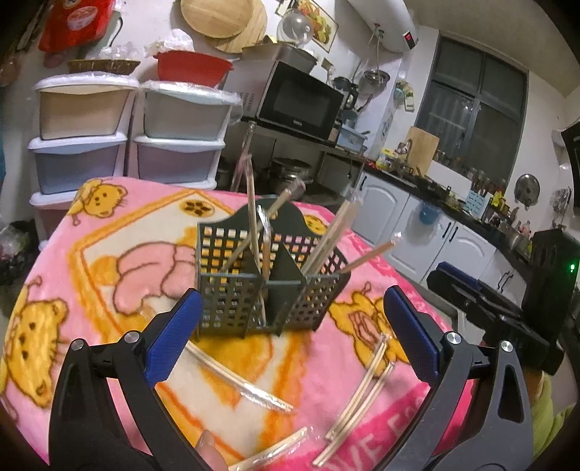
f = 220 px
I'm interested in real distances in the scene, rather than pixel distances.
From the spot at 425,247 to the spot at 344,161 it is 3.1 ft.
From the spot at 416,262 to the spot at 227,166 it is 4.9 ft.
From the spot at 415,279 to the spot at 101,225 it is 6.2 ft.
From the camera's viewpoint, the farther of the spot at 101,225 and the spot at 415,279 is the spot at 415,279.
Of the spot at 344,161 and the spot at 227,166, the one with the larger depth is the spot at 344,161.
